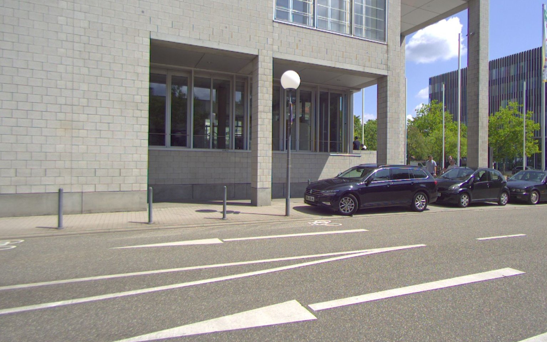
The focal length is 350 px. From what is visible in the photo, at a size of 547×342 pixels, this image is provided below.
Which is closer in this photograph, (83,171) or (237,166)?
(83,171)

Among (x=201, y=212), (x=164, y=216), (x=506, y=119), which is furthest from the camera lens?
(x=506, y=119)

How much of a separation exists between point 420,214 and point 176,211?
6.88 m

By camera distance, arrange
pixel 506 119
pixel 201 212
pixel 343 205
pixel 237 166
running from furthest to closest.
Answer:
1. pixel 506 119
2. pixel 237 166
3. pixel 343 205
4. pixel 201 212

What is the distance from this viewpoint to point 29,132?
9298mm

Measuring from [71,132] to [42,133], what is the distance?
2.05 ft

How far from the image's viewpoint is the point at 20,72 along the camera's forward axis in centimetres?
915

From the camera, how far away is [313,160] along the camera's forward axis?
50.4 ft

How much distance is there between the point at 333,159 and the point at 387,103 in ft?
11.5

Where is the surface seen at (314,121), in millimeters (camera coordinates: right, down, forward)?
(1860, -2118, 15576)

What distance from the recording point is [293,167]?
14993 millimetres

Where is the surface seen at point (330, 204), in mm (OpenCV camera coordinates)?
(1665, 928, 10243)

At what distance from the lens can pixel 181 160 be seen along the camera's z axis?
1325cm

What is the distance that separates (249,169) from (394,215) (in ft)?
16.2

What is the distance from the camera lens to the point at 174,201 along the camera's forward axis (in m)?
11.3

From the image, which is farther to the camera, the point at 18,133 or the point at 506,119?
the point at 506,119

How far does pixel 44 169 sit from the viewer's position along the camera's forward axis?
9452 millimetres

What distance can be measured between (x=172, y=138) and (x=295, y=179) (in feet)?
17.2

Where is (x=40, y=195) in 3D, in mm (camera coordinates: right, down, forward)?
(-5878, 575, 9433)

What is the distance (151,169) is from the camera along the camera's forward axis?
1288 centimetres

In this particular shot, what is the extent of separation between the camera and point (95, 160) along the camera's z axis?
9.86m

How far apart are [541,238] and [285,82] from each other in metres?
6.90

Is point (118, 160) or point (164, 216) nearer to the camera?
point (164, 216)
